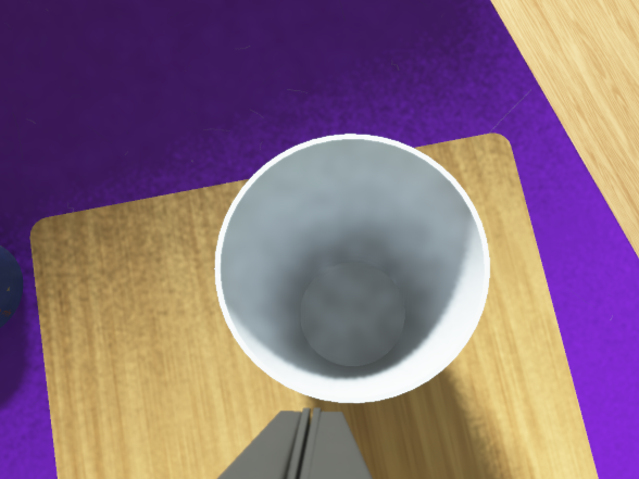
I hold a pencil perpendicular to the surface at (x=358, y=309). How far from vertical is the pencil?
around 0°
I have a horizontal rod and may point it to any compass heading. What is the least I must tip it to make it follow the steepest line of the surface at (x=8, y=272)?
around 88°
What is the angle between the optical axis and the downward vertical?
around 15°
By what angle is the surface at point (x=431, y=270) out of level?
around 81°
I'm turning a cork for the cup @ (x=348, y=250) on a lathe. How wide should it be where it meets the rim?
around 94 millimeters
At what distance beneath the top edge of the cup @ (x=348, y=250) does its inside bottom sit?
around 133 millimeters
